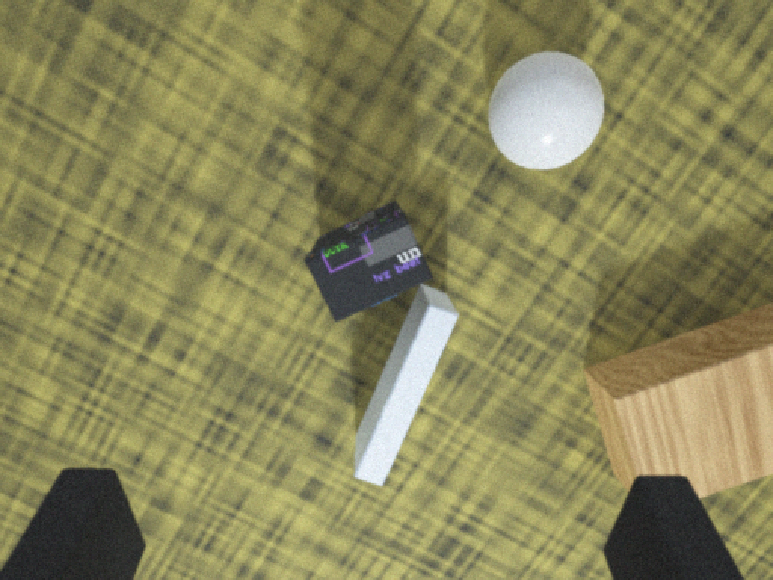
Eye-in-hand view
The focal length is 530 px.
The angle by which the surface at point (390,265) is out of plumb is 90 degrees.
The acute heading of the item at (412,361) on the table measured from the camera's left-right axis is 68 degrees.
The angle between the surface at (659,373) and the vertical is 1 degree.
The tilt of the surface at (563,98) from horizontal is 7 degrees.
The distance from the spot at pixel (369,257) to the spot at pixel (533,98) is 8.1 centimeters.
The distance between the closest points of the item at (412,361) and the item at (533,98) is 6.2 centimeters.
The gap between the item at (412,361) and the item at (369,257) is 1.5 centimeters.
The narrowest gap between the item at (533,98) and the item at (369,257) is 4.5 centimeters.
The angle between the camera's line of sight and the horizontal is 76 degrees.
